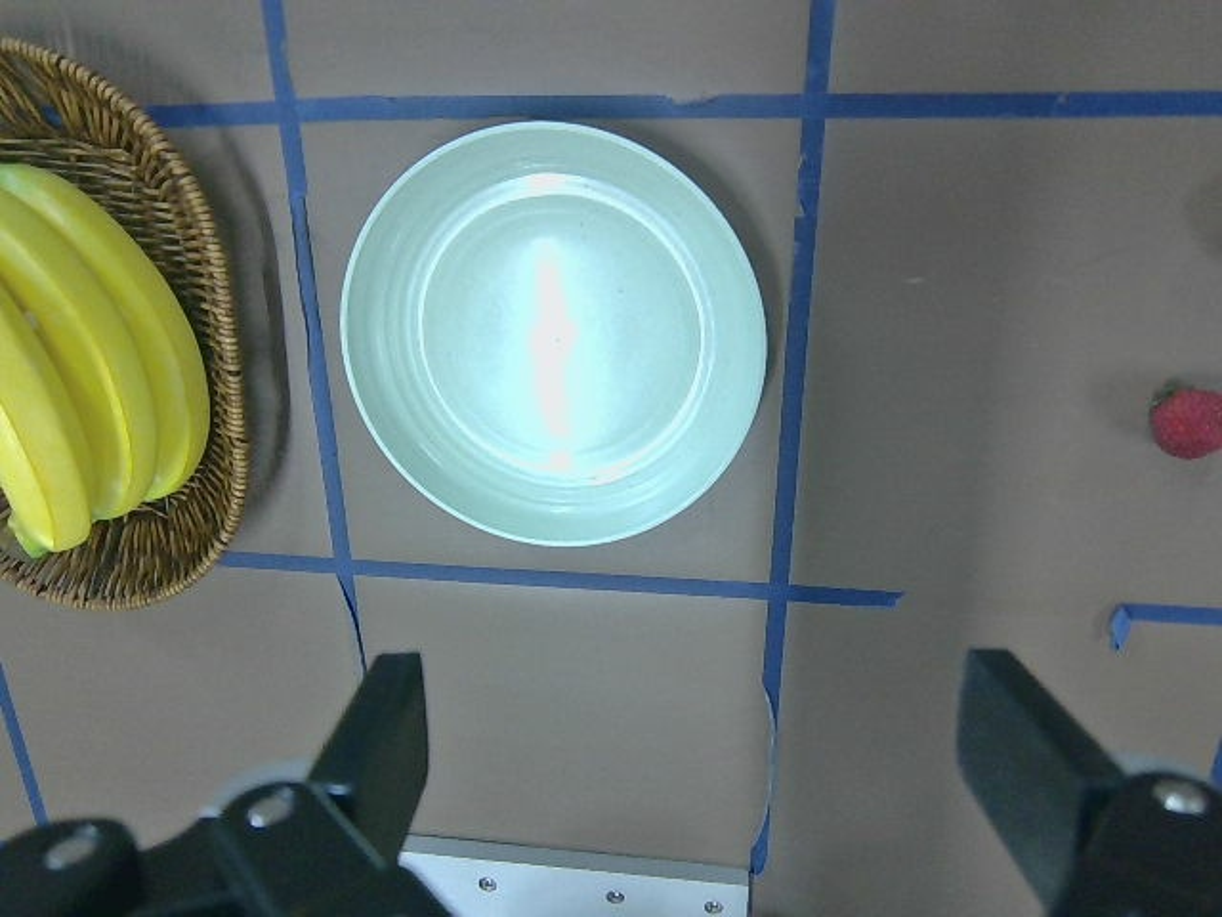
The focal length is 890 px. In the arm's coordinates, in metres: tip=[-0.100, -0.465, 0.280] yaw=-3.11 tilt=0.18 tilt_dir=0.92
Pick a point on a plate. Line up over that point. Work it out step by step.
Plate: at (554, 314)
Spot straight below the gripper: (727, 346)
Error right in the picture ≈ -0.081 m
Error up in the picture ≈ 0.013 m
Picture right, in the arm's axes = (cos(yaw), sin(yaw)) = (cos(-3.11), sin(-3.11)) = (-1.000, -0.032)
Picture up, in the arm's axes = (-sin(yaw), cos(yaw)) = (0.032, -1.000)
Move = error right × picture right + error up × picture up = -0.081 × (-1.000, -0.032) + 0.013 × (0.032, -1.000) = (0.081, -0.010) m
New position = tip + move = (-0.100, -0.465) + (0.081, -0.010) = (-0.019, -0.475) m
Distance to move = √(0.081² + (-0.010)²) = 0.082 m
Already lined up (within 0.02 m)? 0.082 ≥ 0.02, so no
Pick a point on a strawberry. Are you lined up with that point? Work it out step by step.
Strawberry: at (1186, 415)
Spot straight below the gripper: (727, 346)
Error right in the picture ≈ 0.198 m
Error up in the picture ≈ -0.027 m
Picture right, in the arm's axes = (cos(yaw), sin(yaw)) = (cos(-3.11), sin(-3.11)) = (-1.000, -0.032)
Picture up, in the arm's axes = (-sin(yaw), cos(yaw)) = (0.032, -1.000)
Move = error right × picture right + error up × picture up = 0.198 × (-1.000, -0.032) + (-0.027) × (0.032, -1.000) = (-0.199, 0.021) m
New position = tip + move = (-0.100, -0.465) + (-0.199, 0.021) = (-0.299, -0.444) m
Distance to move = √((-0.199)² + 0.021²) = 0.200 m
Lined up (within 0.02 m)? 0.200 ≥ 0.02, so no
